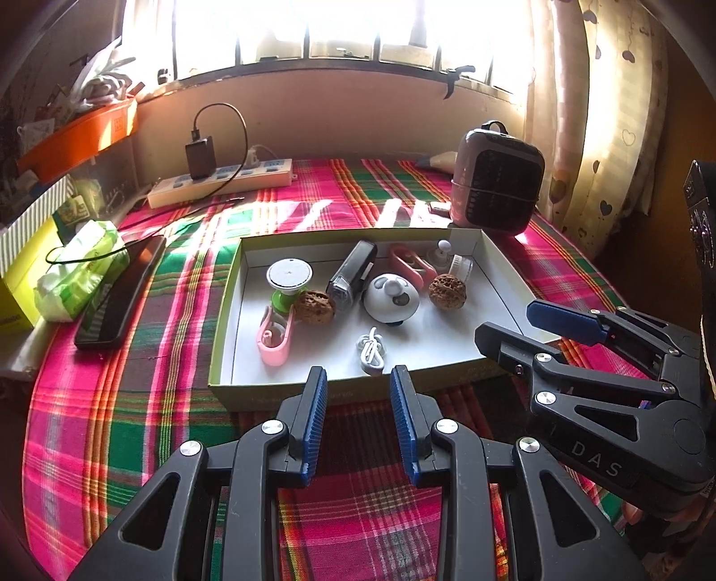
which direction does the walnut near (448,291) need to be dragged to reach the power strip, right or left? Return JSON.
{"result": "left"}
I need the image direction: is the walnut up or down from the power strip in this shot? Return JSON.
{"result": "down"}
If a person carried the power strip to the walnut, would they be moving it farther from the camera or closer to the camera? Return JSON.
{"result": "closer"}
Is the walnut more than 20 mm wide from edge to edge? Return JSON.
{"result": true}
